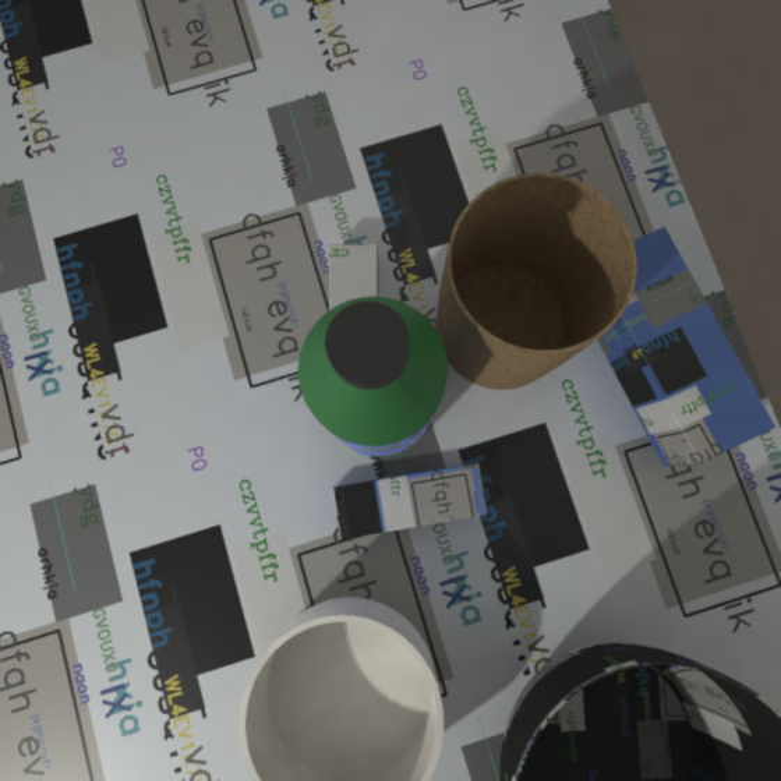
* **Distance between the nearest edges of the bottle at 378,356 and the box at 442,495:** 0.013 m
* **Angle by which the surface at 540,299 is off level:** 0 deg
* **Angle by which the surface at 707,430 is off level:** 0 deg
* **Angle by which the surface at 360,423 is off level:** 60 deg
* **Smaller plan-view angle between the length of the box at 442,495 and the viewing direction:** 84 deg
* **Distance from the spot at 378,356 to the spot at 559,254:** 0.178 m
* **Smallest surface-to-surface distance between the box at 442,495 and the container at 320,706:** 0.034 m
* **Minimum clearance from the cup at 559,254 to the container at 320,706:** 0.140 m
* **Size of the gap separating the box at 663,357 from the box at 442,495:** 0.101 m
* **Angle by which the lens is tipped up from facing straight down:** 9 deg
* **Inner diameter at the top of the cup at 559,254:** 0.081 m
